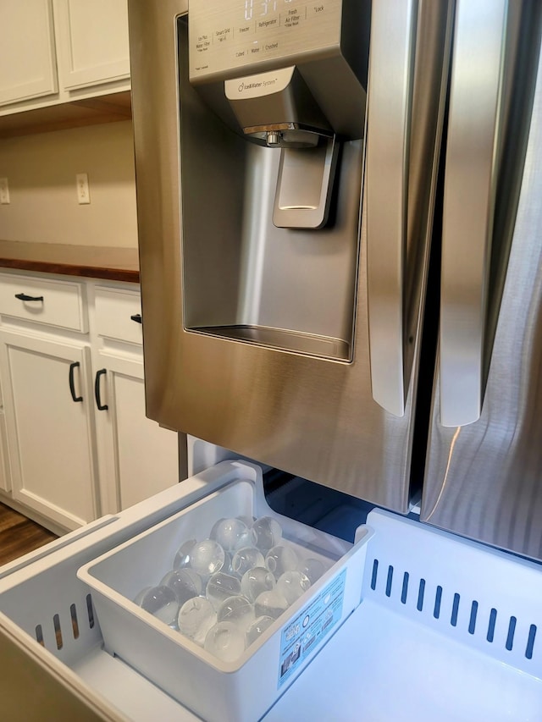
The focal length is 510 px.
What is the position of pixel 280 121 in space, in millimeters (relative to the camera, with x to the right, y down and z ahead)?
(11, -272, 579)

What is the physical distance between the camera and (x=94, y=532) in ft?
2.12

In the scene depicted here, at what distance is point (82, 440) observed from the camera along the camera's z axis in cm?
150

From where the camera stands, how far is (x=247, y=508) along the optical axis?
2.56 feet

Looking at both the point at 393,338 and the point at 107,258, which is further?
the point at 107,258

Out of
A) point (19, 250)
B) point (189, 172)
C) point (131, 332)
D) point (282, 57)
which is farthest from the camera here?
point (19, 250)

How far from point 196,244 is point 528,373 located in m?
0.44

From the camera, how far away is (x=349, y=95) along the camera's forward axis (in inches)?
21.7

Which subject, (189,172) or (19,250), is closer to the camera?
(189,172)

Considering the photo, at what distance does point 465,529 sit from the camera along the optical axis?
51cm

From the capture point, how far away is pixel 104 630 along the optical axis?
0.61m

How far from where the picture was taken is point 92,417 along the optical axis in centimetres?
146

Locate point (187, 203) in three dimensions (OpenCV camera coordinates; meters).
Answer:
(-0.11, -0.21, 0.67)

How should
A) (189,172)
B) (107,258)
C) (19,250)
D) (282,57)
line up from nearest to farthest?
(282,57) → (189,172) → (107,258) → (19,250)

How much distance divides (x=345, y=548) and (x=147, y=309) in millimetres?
442

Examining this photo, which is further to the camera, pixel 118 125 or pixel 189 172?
pixel 118 125

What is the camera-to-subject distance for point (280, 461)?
2.10 ft

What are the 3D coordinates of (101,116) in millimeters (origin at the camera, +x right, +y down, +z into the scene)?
(-586, -844, 1760)

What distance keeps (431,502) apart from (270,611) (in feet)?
0.82

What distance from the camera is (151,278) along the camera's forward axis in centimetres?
72

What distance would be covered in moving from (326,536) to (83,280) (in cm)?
98

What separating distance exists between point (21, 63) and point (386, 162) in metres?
1.65

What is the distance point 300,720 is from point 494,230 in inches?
20.4
